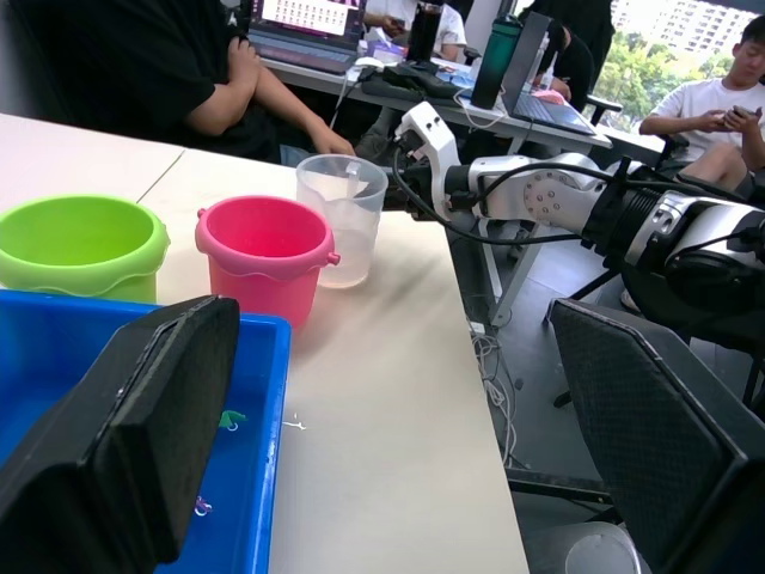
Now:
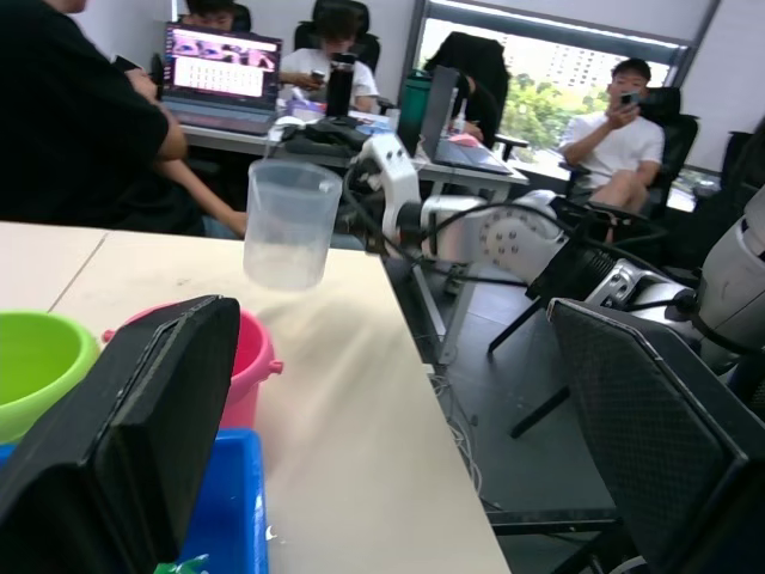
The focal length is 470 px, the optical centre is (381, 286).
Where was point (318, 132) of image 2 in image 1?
[396, 75]
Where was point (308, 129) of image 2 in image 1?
[387, 72]
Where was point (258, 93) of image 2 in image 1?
[341, 32]
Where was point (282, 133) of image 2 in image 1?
[360, 73]
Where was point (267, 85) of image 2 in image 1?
[350, 24]
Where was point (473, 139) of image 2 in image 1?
[560, 96]
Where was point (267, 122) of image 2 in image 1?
[346, 62]
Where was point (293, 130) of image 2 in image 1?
[371, 72]
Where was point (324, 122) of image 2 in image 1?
[404, 65]
